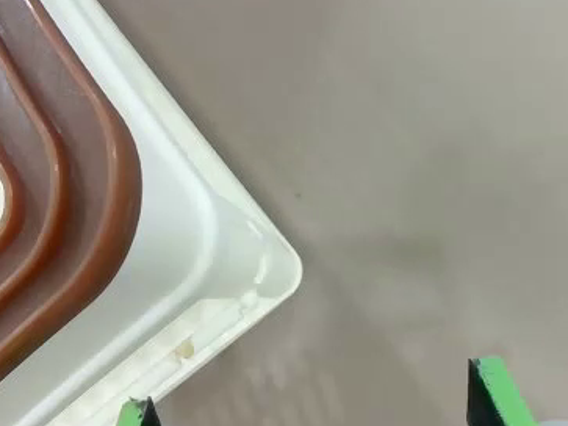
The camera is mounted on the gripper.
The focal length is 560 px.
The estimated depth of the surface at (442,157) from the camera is 26.5cm.
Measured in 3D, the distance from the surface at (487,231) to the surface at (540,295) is 4.0cm.
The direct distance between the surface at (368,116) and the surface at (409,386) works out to 13.1cm.
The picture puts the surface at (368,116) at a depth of 27.3cm.
